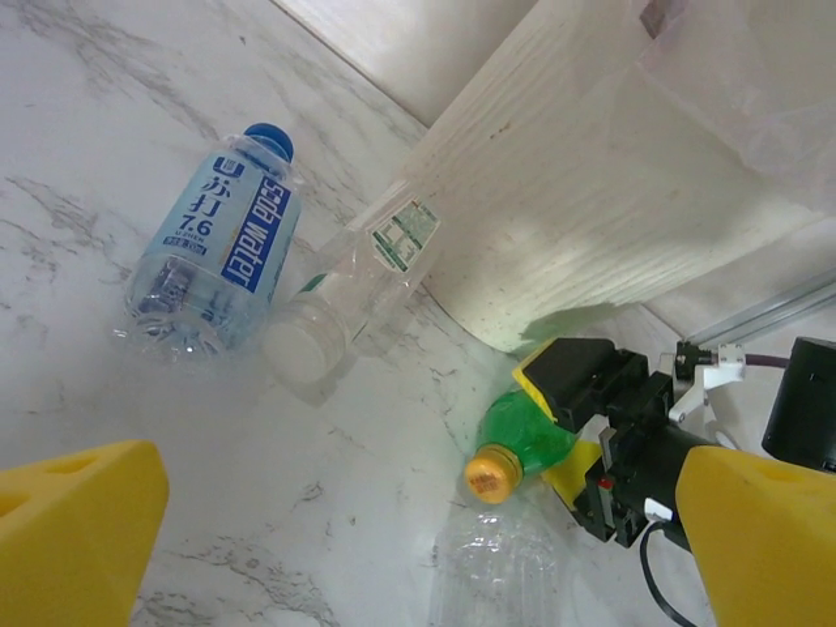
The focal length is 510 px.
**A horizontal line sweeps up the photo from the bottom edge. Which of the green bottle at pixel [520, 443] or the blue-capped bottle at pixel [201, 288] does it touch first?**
the green bottle

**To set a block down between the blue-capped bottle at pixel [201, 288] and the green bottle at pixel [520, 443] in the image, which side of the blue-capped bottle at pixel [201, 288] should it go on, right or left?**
right

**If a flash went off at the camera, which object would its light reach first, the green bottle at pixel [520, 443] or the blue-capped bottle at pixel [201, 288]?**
the blue-capped bottle

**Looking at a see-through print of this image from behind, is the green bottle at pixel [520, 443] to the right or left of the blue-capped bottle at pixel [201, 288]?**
left

